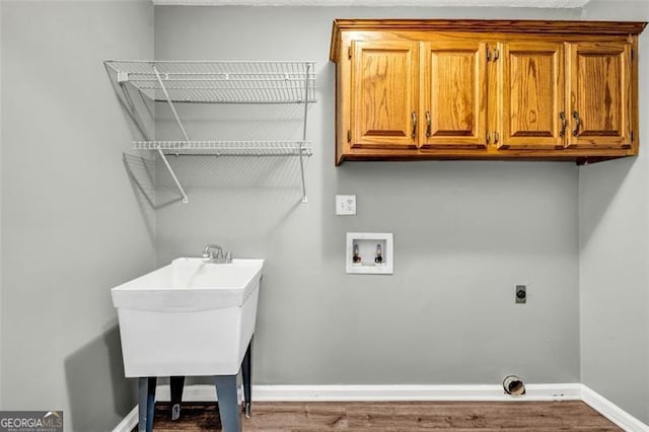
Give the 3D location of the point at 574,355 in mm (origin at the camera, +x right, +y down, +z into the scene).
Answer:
(1515, 845, 2246)

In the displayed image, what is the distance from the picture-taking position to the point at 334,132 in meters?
2.22

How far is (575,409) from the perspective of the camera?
2.12 m

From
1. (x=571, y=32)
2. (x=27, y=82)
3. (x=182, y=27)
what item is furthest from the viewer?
(x=182, y=27)

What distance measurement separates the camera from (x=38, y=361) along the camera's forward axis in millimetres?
1281

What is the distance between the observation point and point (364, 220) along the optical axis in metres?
2.22

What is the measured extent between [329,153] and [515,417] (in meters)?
1.80

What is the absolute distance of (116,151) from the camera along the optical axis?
1.79 meters

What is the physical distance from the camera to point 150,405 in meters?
1.54

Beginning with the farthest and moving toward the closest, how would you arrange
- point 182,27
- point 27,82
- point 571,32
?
1. point 182,27
2. point 571,32
3. point 27,82

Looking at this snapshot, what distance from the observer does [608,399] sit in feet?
6.71

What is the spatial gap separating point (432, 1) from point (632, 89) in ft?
3.81

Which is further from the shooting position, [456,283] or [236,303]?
[456,283]

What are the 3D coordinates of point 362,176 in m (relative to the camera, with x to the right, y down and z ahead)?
(0.23, -0.23, 2.22)

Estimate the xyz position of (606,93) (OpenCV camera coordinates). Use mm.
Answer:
(1405, -608, 1844)

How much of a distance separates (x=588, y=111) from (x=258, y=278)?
1.84 m

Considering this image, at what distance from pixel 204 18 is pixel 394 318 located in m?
2.12

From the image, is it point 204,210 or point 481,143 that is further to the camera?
point 204,210

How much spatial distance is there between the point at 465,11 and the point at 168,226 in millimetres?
2213

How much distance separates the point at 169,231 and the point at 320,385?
129cm

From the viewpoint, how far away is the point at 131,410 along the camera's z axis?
1.92 m

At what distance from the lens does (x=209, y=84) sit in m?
2.12

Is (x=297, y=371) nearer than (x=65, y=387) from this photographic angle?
No
